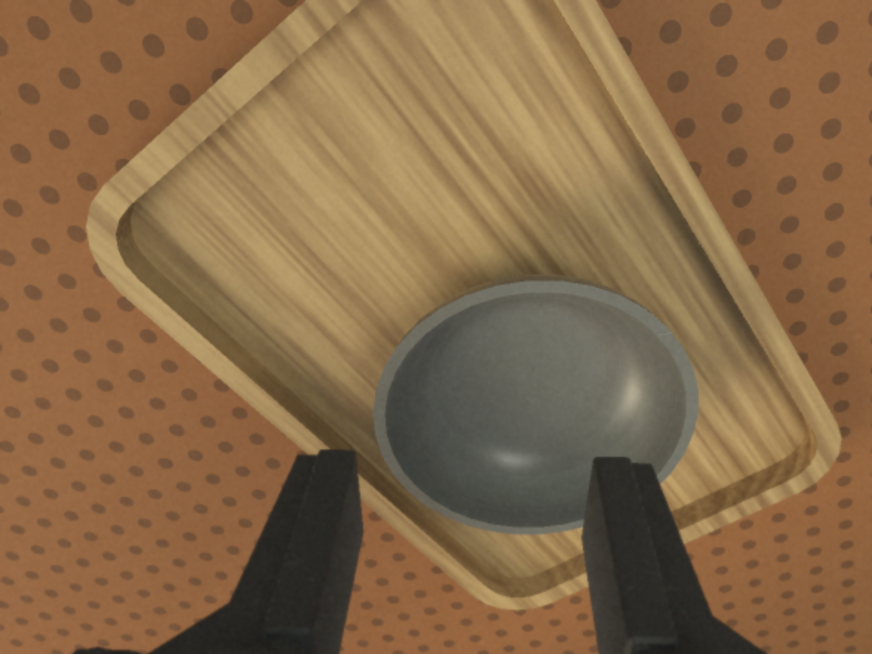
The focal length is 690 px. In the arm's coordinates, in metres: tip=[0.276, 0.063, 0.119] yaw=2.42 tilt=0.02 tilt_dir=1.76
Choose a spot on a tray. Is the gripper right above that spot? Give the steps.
Tray: at (432, 209)
Spot straight below the gripper: (473, 304)
Gap right in the picture ≈ -0.010 m
Gap up in the picture ≈ 0.013 m
Picture right, in the arm's axes = (cos(yaw), sin(yaw)) = (cos(2.42), sin(2.42)) = (-0.751, 0.661)
Picture up, in the arm's axes = (-sin(yaw), cos(yaw)) = (-0.661, -0.751)
Move = gap right × picture right + gap up × picture up = -0.010 × (-0.751, 0.661) + 0.013 × (-0.661, -0.751) = (-0.001, -0.016) m
New position = tip + move = (0.276, 0.063) + (-0.001, -0.016) = (0.275, 0.047) m
Length of the move = √((-0.001)² + (-0.016)²) = 0.016 m
Lined up (within 0.02 m)? 0.016 < 0.02, so yes
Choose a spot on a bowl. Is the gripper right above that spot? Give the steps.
Bowl: at (531, 401)
Spot straight below the gripper: (473, 304)
Gap right in the picture ≈ 0.018 m
Gap up in the picture ≈ -0.043 m
Picture right, in the arm's axes = (cos(yaw), sin(yaw)) = (cos(2.42), sin(2.42)) = (-0.751, 0.661)
Picture up, in the arm's axes = (-sin(yaw), cos(yaw)) = (-0.661, -0.751)
Move = gap right × picture right + gap up × picture up = 0.018 × (-0.751, 0.661) + (-0.043) × (-0.661, -0.751) = (0.015, 0.044) m
New position = tip + move = (0.276, 0.063) + (0.015, 0.044) = (0.291, 0.107) m
Length of the move = √(0.015² + 0.044²) = 0.046 m
Lined up (within 0.02 m)? 0.046 ≥ 0.02, so no
